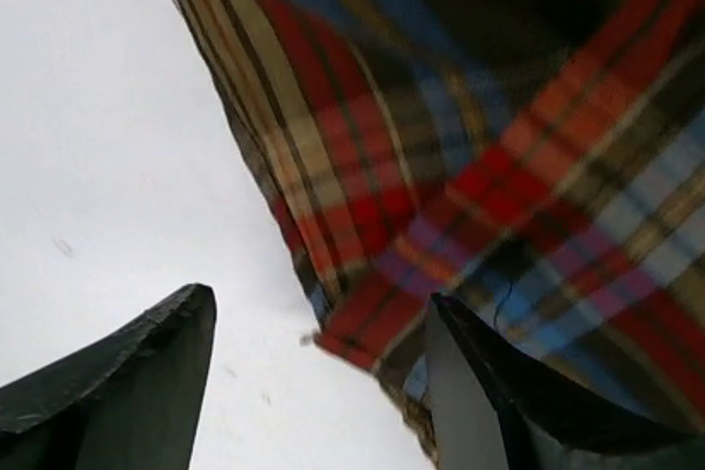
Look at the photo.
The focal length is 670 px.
What is the lateral distance, with direction, from the gripper tips to the plaid cloth @ (550,69)?
Answer:
4.8 cm to the right
Looking down the gripper's axis, how far ahead of the tips is the plaid cloth @ (550,69)?
Answer:
3.1 cm
